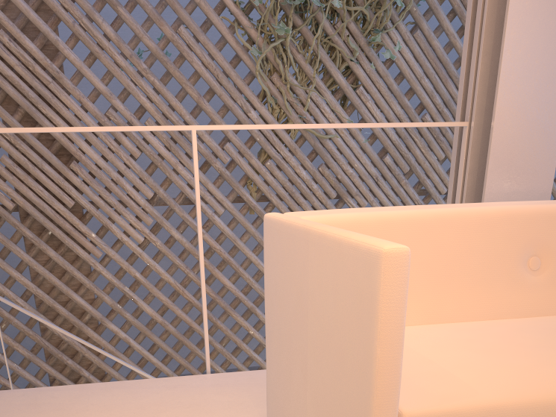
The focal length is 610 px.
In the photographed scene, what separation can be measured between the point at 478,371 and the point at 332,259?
192 mm

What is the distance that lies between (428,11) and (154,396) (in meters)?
2.39

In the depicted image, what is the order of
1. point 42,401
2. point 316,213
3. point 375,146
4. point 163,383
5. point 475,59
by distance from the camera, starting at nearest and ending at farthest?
point 316,213
point 42,401
point 163,383
point 475,59
point 375,146

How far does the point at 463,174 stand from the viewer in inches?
57.6

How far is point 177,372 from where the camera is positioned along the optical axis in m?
2.82

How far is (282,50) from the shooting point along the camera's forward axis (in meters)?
2.85

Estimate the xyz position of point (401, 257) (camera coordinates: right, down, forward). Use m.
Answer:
(0.10, 0.04, 0.54)

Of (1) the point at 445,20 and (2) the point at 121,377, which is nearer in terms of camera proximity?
(2) the point at 121,377

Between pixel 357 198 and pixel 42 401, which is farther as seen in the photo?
pixel 357 198

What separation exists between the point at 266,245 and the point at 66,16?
1.89 m

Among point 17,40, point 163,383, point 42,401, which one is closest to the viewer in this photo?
point 42,401

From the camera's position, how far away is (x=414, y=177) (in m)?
4.54

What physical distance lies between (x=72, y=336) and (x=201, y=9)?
1.34 m

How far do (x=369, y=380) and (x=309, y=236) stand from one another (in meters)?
0.23

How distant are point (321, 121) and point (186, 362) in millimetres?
1154

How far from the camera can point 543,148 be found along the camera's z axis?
1.39 metres

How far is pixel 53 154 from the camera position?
2.59 m

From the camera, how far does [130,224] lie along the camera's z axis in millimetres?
2744

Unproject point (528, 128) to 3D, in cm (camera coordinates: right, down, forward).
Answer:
(49, -14, 138)

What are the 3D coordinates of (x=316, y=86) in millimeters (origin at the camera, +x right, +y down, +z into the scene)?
(151, -449, 2931)

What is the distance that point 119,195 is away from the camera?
2666mm

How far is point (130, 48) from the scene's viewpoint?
268 centimetres

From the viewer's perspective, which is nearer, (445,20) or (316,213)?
(316,213)
